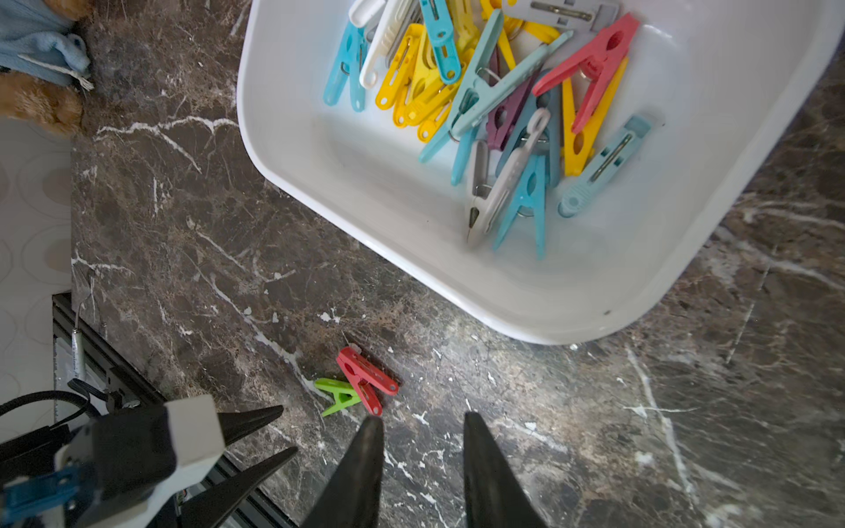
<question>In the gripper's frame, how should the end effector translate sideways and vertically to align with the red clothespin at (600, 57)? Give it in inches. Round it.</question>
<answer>right: 3 in and up: 4 in</answer>
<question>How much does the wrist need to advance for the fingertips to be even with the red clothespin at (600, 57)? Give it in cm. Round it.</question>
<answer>roughly 11 cm</answer>
